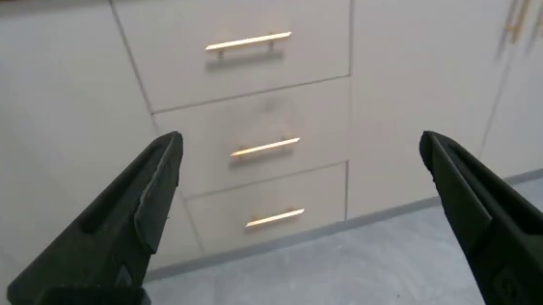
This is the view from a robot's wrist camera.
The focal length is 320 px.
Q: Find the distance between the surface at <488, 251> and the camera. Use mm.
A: ~83 mm.
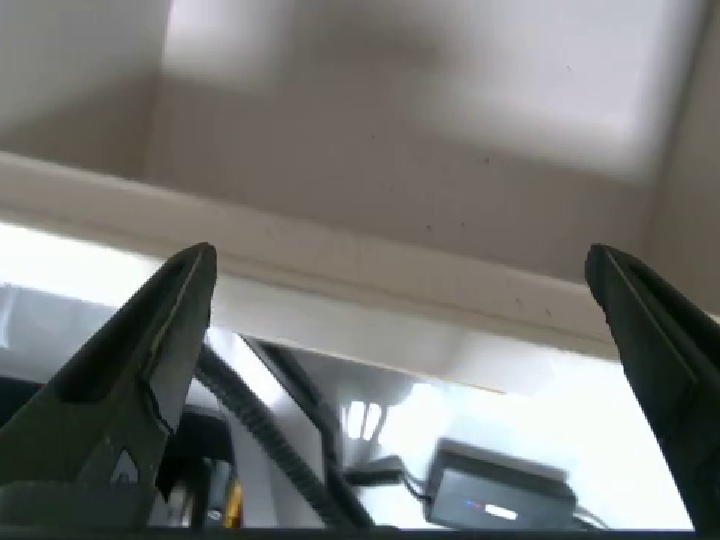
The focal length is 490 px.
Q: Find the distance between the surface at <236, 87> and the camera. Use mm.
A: ~278 mm.
